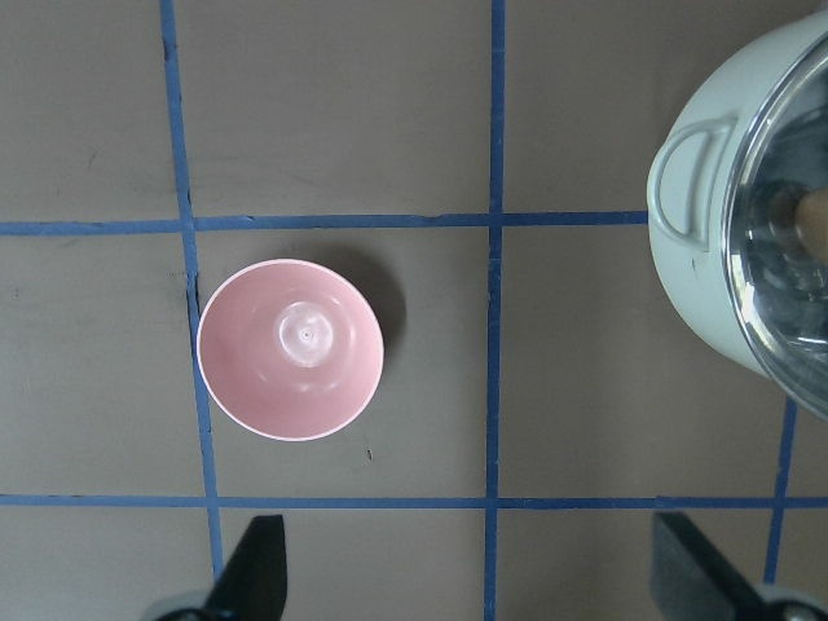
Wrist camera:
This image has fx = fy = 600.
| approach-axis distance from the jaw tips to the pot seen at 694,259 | 9 in |
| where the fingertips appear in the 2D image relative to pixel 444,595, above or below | above |
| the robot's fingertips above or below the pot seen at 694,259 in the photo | below |
